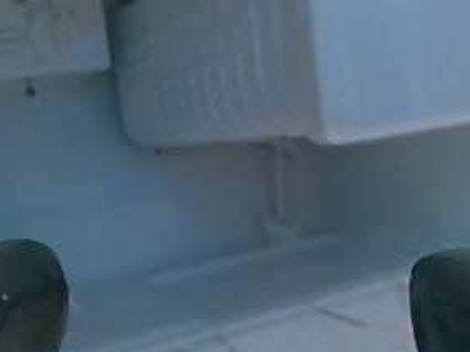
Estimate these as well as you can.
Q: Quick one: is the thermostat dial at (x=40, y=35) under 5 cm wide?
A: yep
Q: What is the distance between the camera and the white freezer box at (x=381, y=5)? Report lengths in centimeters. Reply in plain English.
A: From the lens, the white freezer box at (x=381, y=5) is about 28.8 cm away.
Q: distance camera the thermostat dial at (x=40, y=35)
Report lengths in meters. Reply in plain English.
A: The distance between the lens and the thermostat dial at (x=40, y=35) is 0.425 m.
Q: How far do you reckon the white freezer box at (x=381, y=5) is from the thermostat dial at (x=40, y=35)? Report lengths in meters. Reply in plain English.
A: The direct distance between the white freezer box at (x=381, y=5) and the thermostat dial at (x=40, y=35) works out to 0.224 m.
